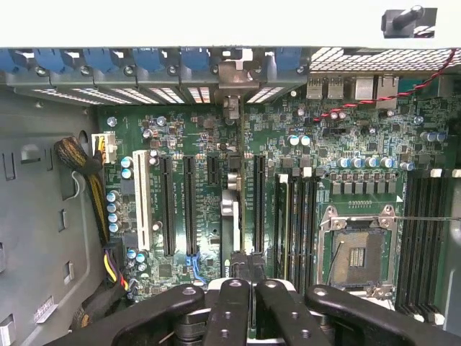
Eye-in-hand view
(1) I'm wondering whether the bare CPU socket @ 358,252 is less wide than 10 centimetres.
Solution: Yes.
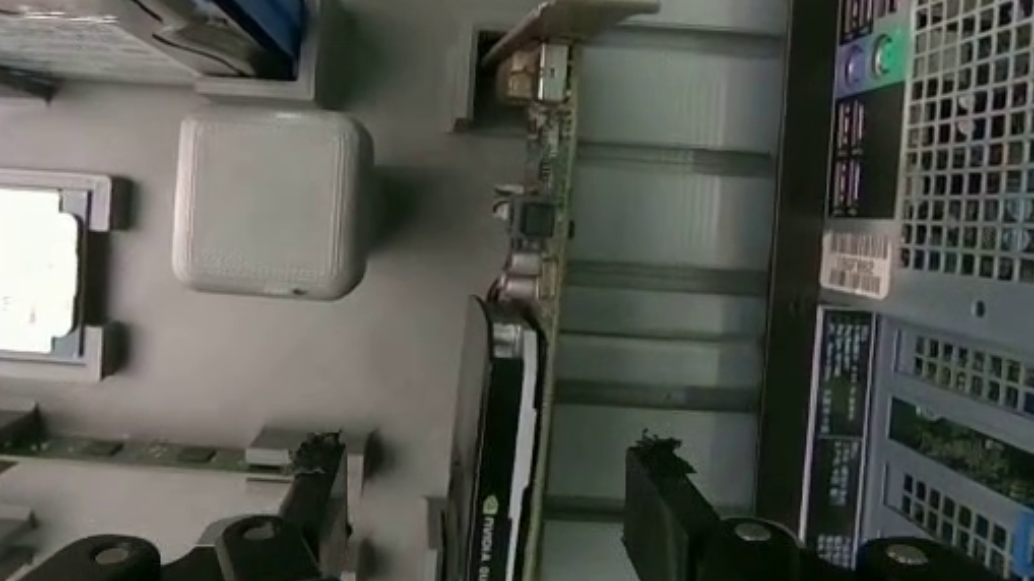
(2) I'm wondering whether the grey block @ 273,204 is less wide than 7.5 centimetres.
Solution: Yes.
